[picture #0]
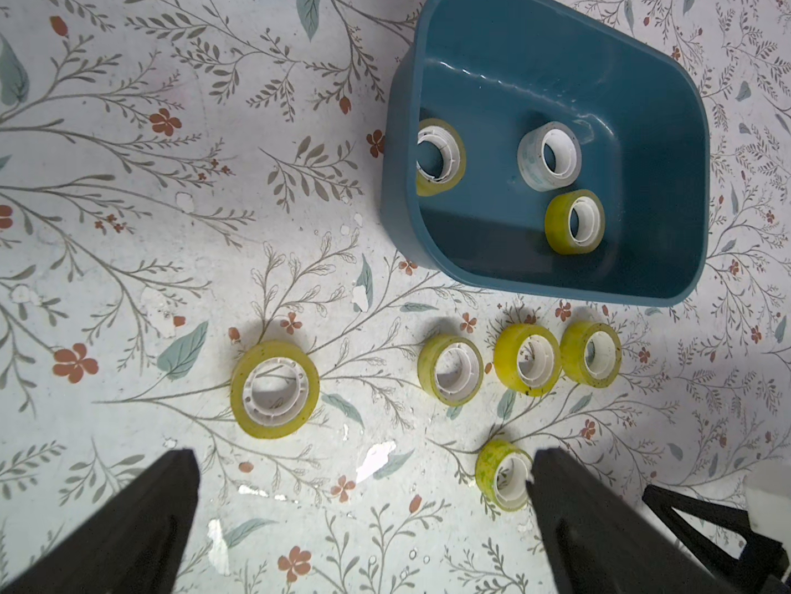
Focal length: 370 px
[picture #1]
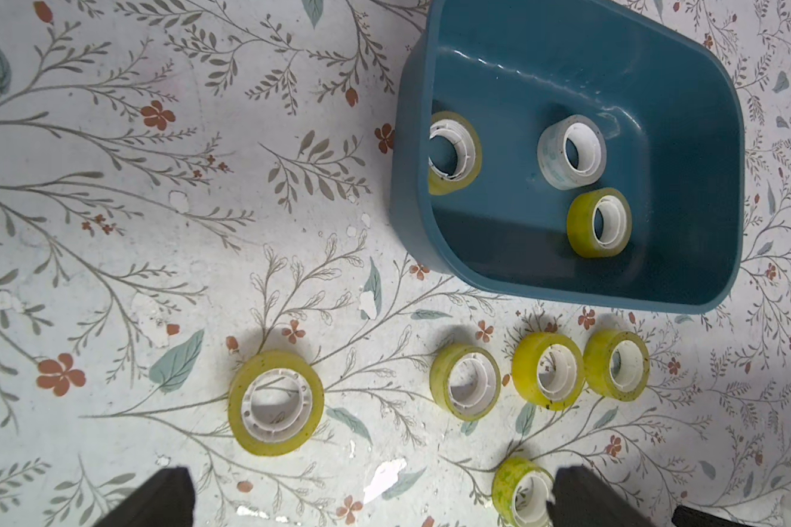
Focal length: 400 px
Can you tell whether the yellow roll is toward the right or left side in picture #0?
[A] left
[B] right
A
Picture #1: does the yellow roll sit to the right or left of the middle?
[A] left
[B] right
A
